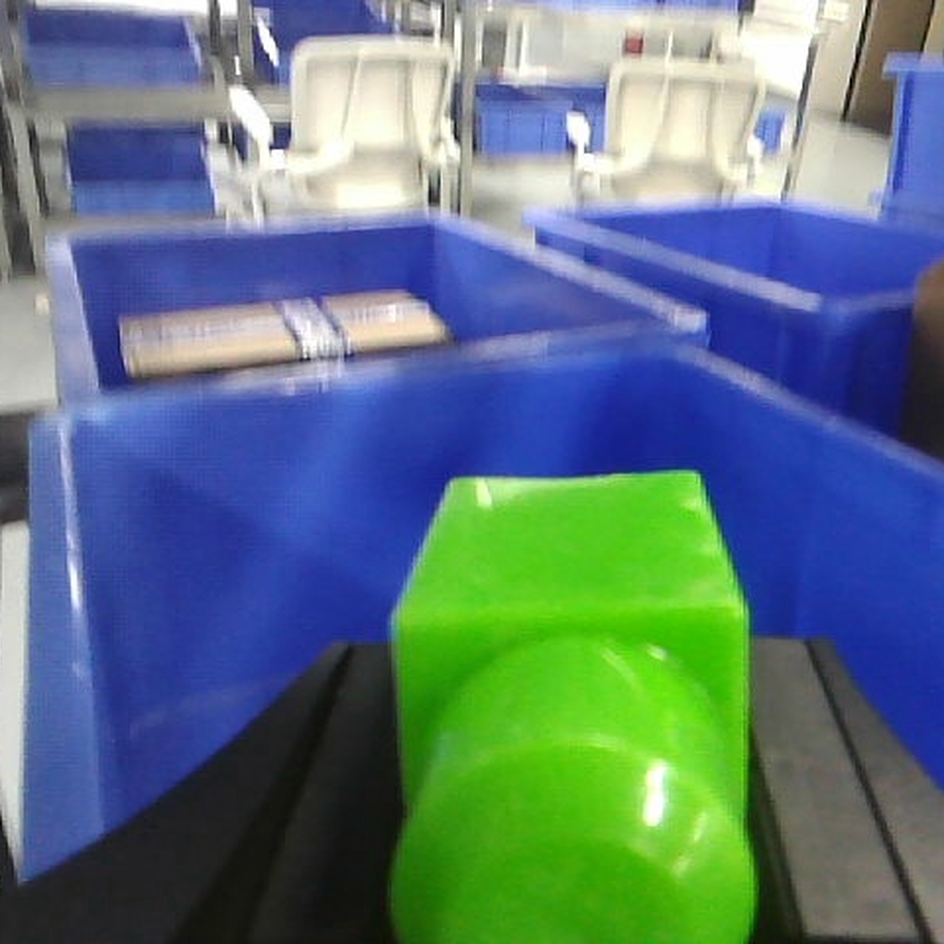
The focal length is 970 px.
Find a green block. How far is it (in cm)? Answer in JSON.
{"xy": [569, 592], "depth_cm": 9.0}
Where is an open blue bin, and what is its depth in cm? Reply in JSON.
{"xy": [213, 512], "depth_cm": 45.8}
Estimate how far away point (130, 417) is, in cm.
43.0
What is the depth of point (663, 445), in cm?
55.0
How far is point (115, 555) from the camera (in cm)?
44.1
